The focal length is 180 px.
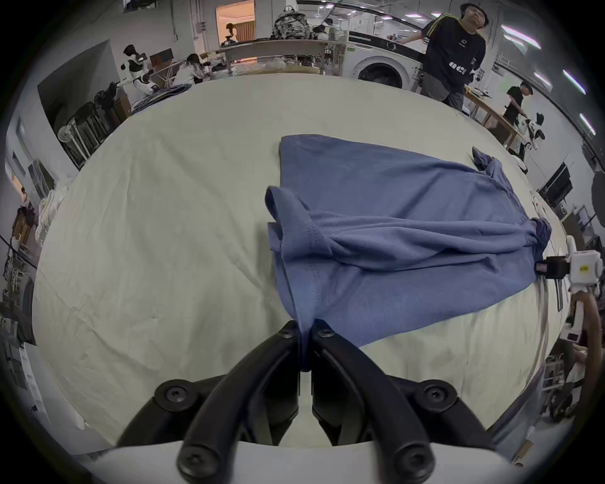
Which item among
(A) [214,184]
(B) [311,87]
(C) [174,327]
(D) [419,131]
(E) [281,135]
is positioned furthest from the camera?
(B) [311,87]

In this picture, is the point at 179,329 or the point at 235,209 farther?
the point at 235,209

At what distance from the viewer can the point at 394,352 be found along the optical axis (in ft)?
0.505

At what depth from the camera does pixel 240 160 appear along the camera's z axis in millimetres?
224

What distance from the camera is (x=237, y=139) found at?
24.9 centimetres

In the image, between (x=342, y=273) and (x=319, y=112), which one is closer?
(x=342, y=273)

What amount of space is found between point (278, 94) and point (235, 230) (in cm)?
41.4

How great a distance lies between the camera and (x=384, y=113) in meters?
0.344

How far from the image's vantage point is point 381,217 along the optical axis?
0.181 m

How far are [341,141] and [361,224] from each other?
0.139m

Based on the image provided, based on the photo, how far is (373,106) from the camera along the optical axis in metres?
0.361

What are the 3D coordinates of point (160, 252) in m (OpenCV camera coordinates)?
(-0.160, 0.011, 0.161)

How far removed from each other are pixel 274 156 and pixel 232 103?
0.279 metres

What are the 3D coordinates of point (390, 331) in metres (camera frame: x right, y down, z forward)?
(0.090, 0.091, 0.154)

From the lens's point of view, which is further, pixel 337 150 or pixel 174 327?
pixel 337 150

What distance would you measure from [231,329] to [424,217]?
0.262m

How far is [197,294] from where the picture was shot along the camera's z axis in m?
0.153

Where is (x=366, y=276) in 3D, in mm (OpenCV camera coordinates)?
(65, 34, 174)

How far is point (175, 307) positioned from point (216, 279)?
56mm

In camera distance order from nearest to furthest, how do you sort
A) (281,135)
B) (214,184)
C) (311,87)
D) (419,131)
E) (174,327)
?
(174,327) → (214,184) → (281,135) → (419,131) → (311,87)

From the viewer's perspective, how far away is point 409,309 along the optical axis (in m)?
0.159

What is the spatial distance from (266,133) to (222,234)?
193 millimetres

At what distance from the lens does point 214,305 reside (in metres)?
0.154
